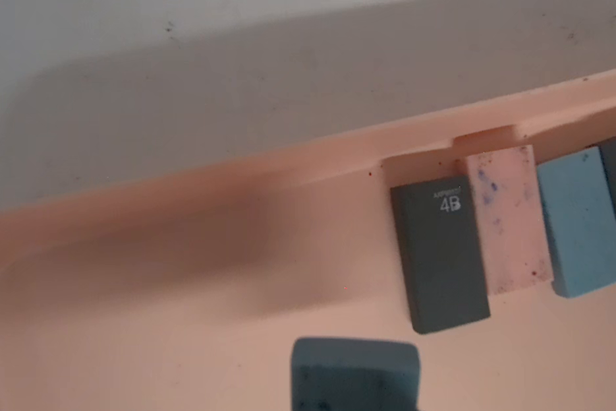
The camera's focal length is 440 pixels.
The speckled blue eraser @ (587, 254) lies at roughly 15.3 cm from the camera.
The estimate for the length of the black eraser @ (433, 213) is 4.4 cm.
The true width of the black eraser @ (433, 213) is 2.6 cm.
